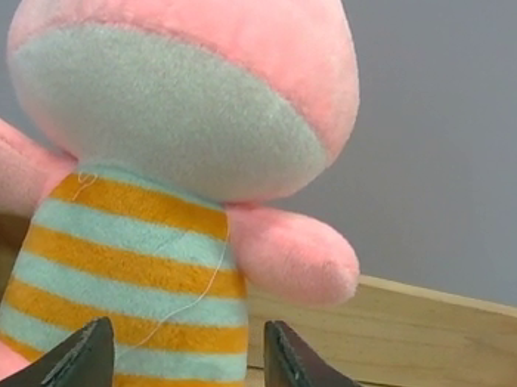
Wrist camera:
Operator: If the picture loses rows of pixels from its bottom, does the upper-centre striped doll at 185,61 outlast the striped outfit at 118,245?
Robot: yes
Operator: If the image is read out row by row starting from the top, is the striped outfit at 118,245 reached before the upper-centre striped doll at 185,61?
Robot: no
